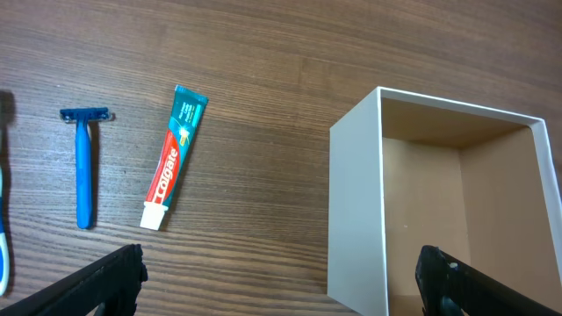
**From the camera's view, which way should the gripper move to get away from the toothpaste tube: right or left?**
right

**Which image direction, right or left, takes a centred tool away from the toothpaste tube?**
right

